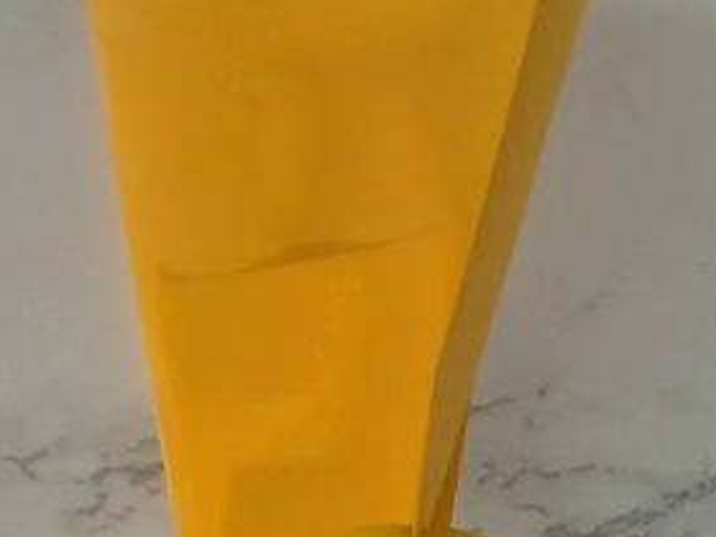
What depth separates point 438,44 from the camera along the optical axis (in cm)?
13.9

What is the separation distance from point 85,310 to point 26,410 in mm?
13

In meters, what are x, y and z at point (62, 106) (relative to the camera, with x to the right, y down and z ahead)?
(-0.036, -0.020, 0.123)

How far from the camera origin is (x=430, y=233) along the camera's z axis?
0.436ft

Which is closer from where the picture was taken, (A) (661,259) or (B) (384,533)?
(B) (384,533)

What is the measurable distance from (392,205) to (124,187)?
0.034 meters

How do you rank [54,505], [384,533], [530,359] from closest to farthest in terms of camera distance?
1. [384,533]
2. [54,505]
3. [530,359]

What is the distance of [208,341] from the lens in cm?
12.1

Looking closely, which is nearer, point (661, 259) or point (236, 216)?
point (236, 216)

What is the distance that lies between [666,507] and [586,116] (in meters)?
0.058

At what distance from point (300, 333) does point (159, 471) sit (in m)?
0.023

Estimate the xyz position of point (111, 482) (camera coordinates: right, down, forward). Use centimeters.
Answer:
(-2.9, 2.5, 11.8)

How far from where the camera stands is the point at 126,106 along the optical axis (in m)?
0.124

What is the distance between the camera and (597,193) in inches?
5.69

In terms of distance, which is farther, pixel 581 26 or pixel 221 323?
pixel 581 26

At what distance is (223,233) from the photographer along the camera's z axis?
123 mm

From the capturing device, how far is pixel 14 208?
120mm

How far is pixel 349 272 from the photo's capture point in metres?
0.125

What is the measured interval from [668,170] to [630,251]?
15 millimetres

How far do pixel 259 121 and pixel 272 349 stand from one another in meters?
0.028

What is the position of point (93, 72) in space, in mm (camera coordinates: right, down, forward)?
(-33, -24, 125)

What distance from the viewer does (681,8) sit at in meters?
0.155

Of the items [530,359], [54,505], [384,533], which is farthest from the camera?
[530,359]
